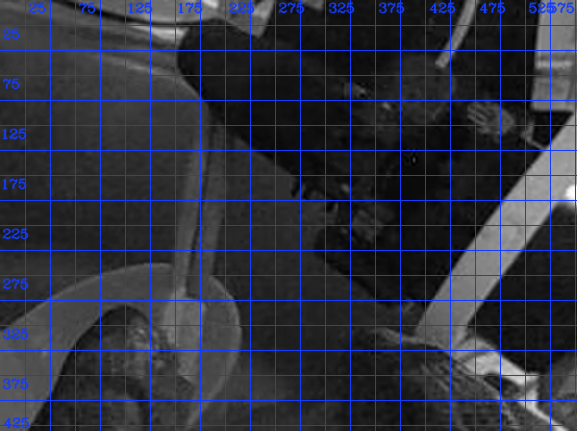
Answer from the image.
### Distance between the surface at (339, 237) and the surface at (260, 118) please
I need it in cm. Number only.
3.6

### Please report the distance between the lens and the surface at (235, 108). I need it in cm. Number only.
21.1

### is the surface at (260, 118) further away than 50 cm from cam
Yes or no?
No.

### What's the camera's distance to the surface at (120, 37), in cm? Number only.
62.8

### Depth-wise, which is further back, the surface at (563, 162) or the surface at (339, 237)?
surface at (339, 237)

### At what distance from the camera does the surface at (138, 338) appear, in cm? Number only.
9.1

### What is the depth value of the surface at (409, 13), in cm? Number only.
60.7

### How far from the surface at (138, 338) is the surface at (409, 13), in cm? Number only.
54.8

